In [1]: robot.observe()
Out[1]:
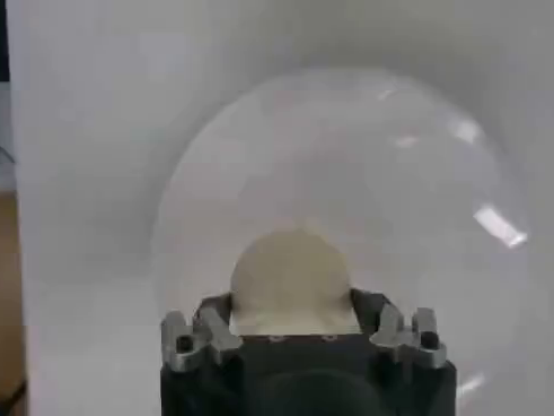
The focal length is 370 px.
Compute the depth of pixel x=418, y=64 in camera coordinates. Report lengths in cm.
32.0 centimetres.
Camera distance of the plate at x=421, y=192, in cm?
31.5 centimetres.
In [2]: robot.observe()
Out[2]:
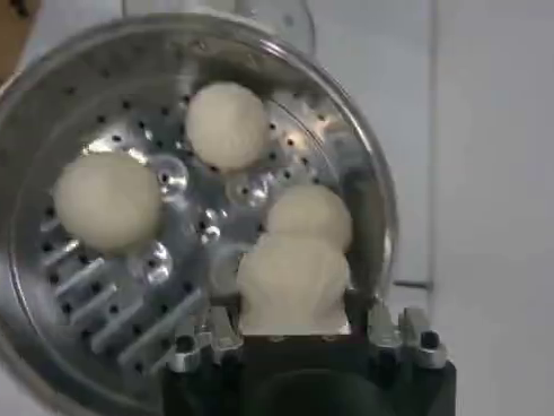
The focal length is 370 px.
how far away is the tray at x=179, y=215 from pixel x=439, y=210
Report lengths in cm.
40.3 centimetres.
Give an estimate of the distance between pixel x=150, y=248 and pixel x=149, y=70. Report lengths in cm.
15.5 centimetres.
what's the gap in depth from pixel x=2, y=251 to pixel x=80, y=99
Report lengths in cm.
4.7 centimetres.
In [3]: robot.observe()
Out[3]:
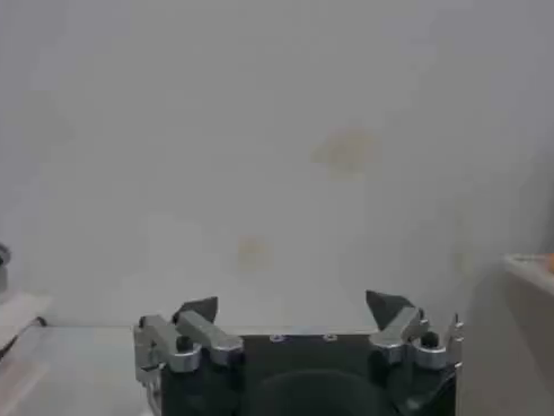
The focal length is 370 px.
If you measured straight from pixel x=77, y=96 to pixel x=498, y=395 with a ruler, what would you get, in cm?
92.8 centimetres.
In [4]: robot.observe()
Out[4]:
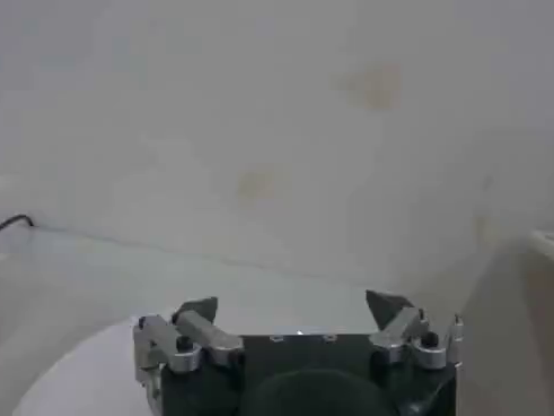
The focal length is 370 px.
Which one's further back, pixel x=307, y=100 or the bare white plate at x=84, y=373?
Pixel x=307, y=100.
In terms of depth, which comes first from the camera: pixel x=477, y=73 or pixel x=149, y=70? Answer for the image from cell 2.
Pixel x=149, y=70.
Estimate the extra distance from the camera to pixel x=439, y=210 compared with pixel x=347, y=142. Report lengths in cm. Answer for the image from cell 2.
22.9 centimetres.
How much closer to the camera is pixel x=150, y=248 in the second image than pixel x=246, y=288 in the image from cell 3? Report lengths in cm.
34.0 centimetres.
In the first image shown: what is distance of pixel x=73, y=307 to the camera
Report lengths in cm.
29.2 centimetres.
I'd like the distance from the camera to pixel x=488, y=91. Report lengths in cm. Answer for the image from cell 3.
58.8 centimetres.
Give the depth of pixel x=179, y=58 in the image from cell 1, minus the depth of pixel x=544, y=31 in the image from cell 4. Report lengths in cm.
-19.1 centimetres.
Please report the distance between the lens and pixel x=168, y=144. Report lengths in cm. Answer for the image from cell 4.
56.0 centimetres.
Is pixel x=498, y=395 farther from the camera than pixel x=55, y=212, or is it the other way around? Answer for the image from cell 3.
Pixel x=498, y=395.
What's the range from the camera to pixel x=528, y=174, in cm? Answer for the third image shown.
62.1 centimetres.
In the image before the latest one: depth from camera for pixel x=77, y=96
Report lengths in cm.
56.4 centimetres.
